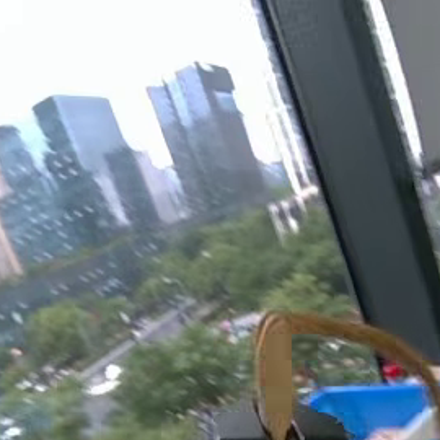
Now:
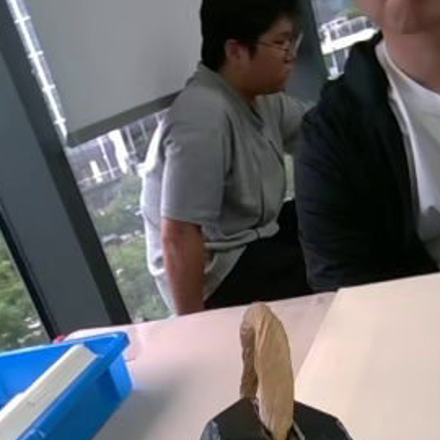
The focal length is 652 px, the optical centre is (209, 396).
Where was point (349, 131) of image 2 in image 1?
out of view
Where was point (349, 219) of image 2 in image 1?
out of view
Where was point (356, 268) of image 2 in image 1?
out of view
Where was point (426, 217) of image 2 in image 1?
out of view
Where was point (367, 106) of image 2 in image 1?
out of view
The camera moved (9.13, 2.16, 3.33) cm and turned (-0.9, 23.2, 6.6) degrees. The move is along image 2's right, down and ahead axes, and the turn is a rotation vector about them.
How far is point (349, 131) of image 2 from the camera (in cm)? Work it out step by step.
Match in image 1: out of view, so can't triangulate
Estimated depth: about 85.2 cm
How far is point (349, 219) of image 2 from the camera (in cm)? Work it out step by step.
Match in image 1: out of view, so can't triangulate
Estimated depth: about 87.8 cm
